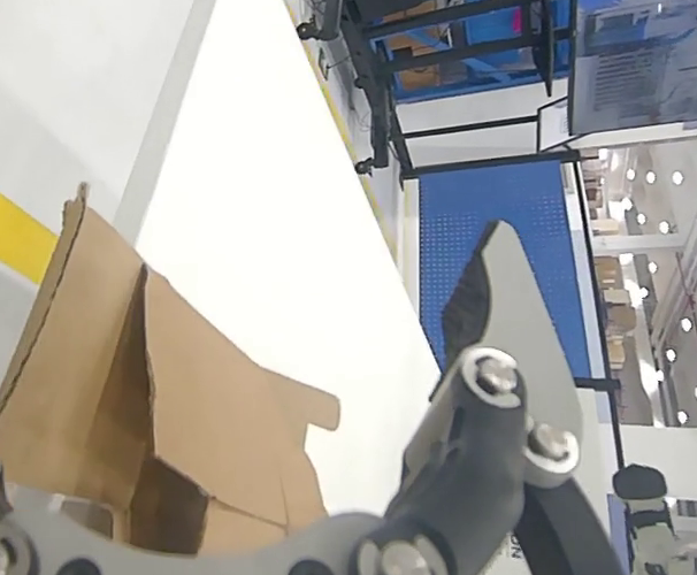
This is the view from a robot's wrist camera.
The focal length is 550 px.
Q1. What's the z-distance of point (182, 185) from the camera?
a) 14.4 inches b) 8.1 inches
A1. b) 8.1 inches

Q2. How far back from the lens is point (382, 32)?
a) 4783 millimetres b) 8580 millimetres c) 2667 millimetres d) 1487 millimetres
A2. c) 2667 millimetres

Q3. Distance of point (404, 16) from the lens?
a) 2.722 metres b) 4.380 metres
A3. a) 2.722 metres

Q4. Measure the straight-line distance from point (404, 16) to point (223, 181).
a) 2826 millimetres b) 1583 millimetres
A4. a) 2826 millimetres

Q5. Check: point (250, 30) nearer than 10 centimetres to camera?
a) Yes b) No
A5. b) No

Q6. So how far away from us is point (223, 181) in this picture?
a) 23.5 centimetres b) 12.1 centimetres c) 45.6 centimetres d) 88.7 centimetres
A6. a) 23.5 centimetres

